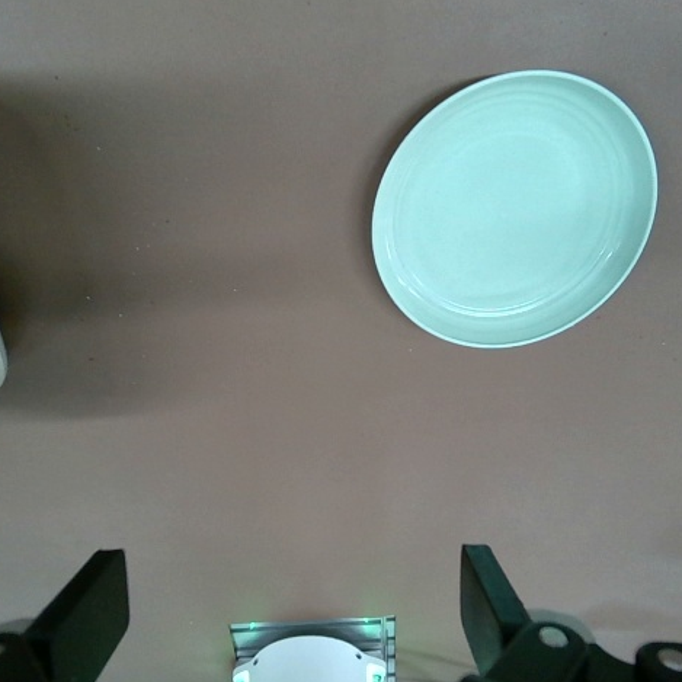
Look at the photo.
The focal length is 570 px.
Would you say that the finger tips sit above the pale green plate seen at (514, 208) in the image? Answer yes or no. No
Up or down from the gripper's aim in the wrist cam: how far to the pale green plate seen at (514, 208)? 140 millimeters up
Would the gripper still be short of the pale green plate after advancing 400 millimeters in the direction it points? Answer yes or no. No
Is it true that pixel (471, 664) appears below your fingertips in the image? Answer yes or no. Yes
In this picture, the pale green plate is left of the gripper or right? Right
